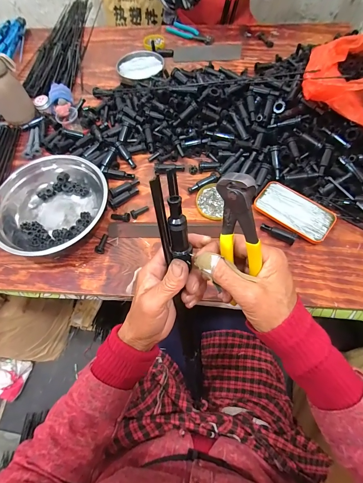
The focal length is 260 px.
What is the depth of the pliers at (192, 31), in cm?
82.1
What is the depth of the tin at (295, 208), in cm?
51.1
